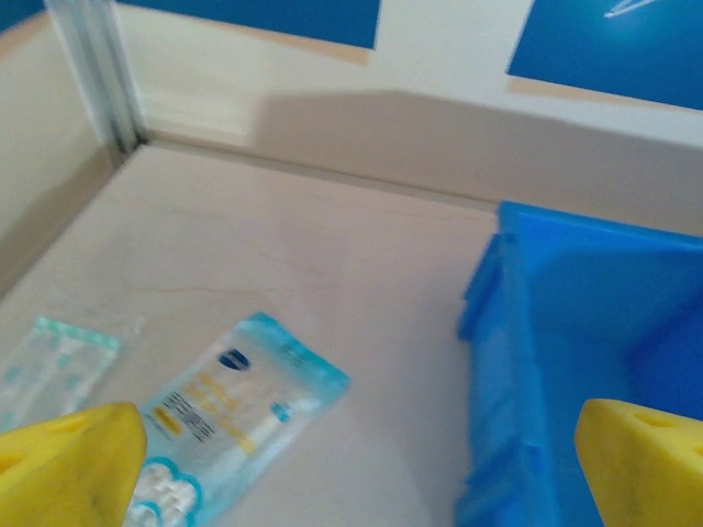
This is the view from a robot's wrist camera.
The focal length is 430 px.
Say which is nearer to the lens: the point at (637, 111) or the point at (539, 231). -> point at (539, 231)
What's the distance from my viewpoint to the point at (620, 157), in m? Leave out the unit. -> 0.435
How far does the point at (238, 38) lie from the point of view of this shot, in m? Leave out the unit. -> 0.408
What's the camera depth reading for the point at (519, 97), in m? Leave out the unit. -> 0.407
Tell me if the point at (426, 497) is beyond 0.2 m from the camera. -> yes
